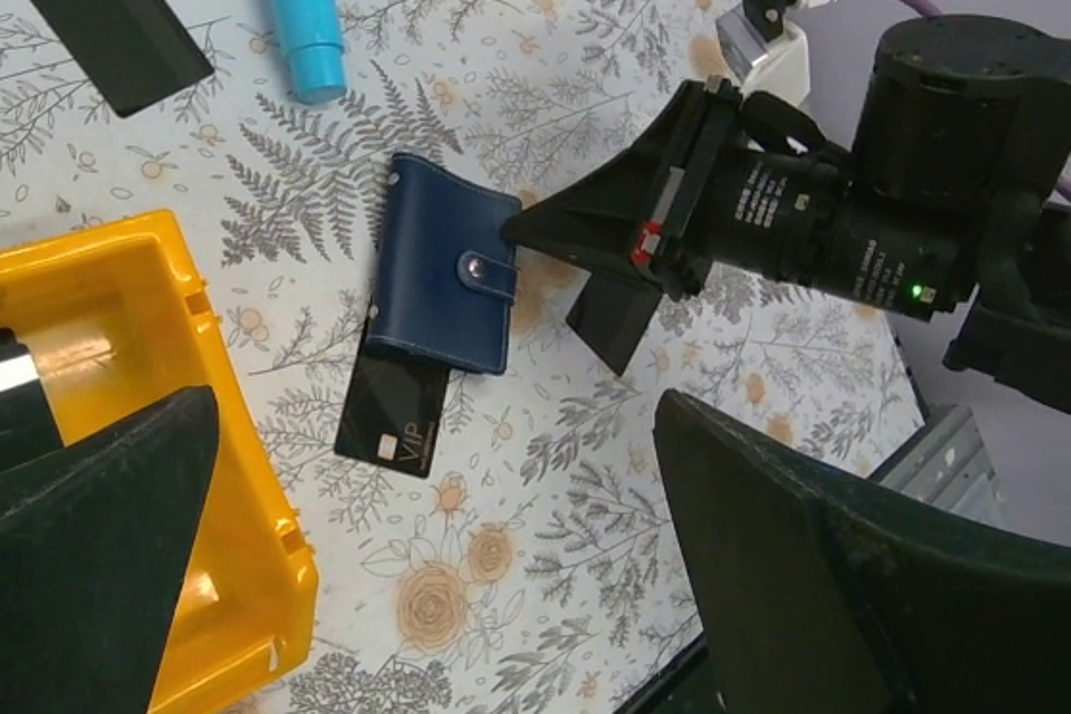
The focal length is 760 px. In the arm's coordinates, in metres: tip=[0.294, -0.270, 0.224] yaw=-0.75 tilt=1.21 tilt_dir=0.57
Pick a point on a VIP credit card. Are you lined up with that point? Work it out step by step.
VIP credit card: pixel (396, 390)
Going straight down, the gripper lands at: (234, 451)
Offset right in the picture ≈ 0.103 m
Offset up in the picture ≈ 0.040 m
Picture right, in the arm's axes = (cos(yaw), sin(yaw)) = (cos(-0.75), sin(-0.75)) = (0.732, -0.682)
Picture up, in the arm's axes = (-sin(yaw), cos(yaw)) = (0.682, 0.732)
Move = offset right × picture right + offset up × picture up = 0.103 × (0.732, -0.682) + 0.040 × (0.682, 0.732) = (0.103, -0.041) m
Goal = tip + move = (0.294, -0.270) + (0.103, -0.041) = (0.397, -0.311) m
Length of the move = √(0.103² + (-0.041)²) = 0.111 m
Lined up (within 0.02 m)? 0.111 ≥ 0.02, so no
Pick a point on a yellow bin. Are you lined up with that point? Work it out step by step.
Yellow bin: pixel (106, 304)
Going straight down, the gripper lands at: (234, 451)
Offset right in the picture ≈ -0.037 m
Offset up in the picture ≈ 0.063 m
Picture right, in the arm's axes = (cos(yaw), sin(yaw)) = (cos(-0.75), sin(-0.75)) = (0.732, -0.682)
Picture up, in the arm's axes = (-sin(yaw), cos(yaw)) = (0.682, 0.732)
Move = offset right × picture right + offset up × picture up = -0.037 × (0.732, -0.682) + 0.063 × (0.682, 0.732) = (0.016, 0.071) m
Goal = tip + move = (0.294, -0.270) + (0.016, 0.071) = (0.310, -0.199) m
Length of the move = √(0.016² + 0.071²) = 0.073 m
Lined up (within 0.02 m)? 0.073 ≥ 0.02, so no
